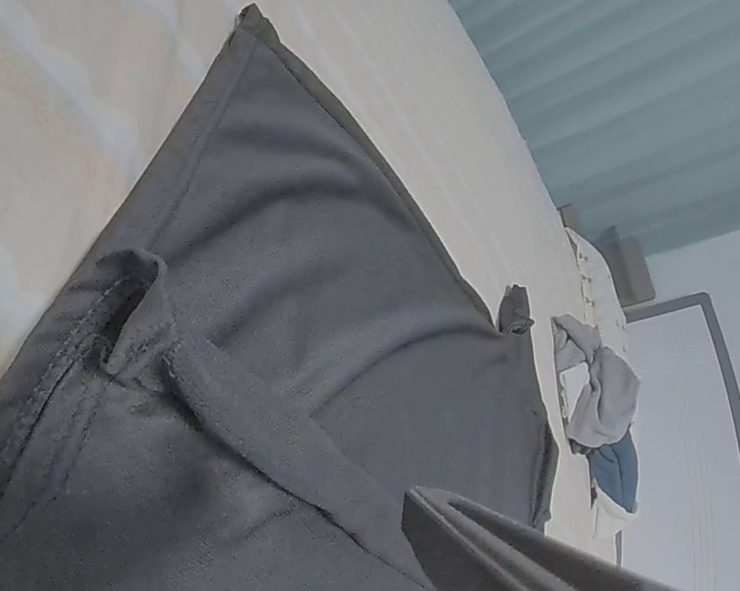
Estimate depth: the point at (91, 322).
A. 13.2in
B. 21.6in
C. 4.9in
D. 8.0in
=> C
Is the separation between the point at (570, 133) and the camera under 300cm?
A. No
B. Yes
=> B
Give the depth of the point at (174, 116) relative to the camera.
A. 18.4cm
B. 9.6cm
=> A
